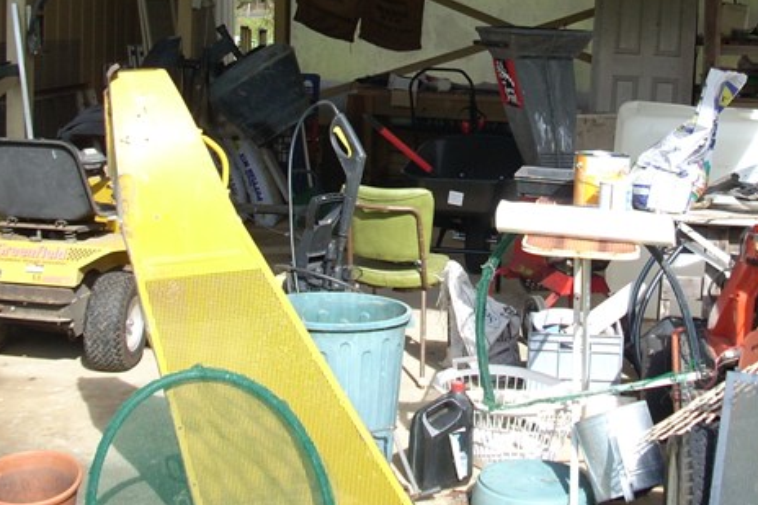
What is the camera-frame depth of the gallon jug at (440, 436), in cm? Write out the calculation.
Opposite edges: (442, 394), (439, 492)
Real size parallel to the image plane ≈ 32.1 cm
Size in pixels = √((442 - 439)² + (492 - 394)²) = 98 px
Focal length ≈ 1400 px
Depth = focal length · real size / size in pixels = 1400 · 32.1 / 98 = 458.6 cm
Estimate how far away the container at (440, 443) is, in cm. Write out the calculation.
Opposite edges: (444, 393), (441, 491)
Real size parallel to the image plane ≈ 32.1 cm
Size in pixels = √((444 - 441)² + (491 - 393)²) = 98 px
Depth = focal length · real size / size in pixels = 1400 · 32.1 / 98 = 458.6 cm
